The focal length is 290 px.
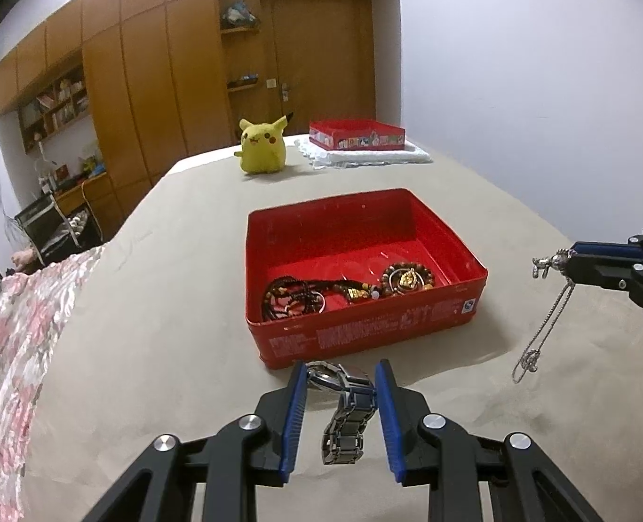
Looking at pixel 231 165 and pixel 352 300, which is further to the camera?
pixel 231 165

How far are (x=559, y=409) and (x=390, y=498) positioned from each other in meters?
0.191

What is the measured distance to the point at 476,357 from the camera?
0.841 ft

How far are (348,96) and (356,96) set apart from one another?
0.076 m

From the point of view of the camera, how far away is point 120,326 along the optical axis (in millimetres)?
339

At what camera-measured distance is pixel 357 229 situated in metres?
0.452

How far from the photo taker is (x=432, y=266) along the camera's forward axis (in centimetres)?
38.0

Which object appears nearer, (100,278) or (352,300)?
(352,300)

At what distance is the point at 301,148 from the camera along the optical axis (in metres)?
0.924

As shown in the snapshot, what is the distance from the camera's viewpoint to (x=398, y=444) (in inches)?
2.62

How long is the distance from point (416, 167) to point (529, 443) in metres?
0.776

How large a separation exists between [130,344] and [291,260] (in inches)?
10.26

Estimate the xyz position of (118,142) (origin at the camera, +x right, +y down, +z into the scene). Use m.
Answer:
(-1.591, -0.971, 1.709)

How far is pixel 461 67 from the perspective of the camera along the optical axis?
1.229 meters

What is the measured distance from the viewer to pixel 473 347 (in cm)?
26.7

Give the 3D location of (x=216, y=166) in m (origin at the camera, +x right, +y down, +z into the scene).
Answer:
(-0.357, -0.327, 0.901)

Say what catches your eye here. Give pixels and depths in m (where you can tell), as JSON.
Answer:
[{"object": "white cloth", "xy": [389, 157], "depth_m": 0.763}, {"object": "open red tin", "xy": [369, 330], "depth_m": 0.265}, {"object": "yellow plush toy", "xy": [260, 144], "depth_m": 0.689}, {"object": "silver metal watch", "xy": [346, 410], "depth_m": 0.102}, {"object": "floral cover", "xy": [6, 350]}]
